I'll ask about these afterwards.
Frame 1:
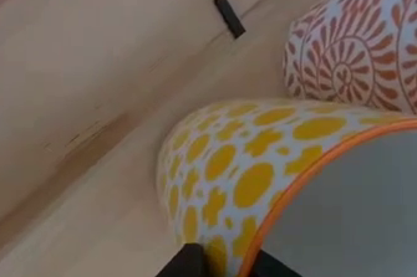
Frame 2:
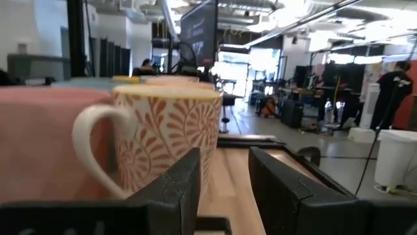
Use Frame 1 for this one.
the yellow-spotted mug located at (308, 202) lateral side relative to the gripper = right
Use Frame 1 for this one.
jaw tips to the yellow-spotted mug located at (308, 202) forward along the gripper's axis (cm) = 5
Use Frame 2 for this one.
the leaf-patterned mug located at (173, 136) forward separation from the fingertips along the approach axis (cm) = 3
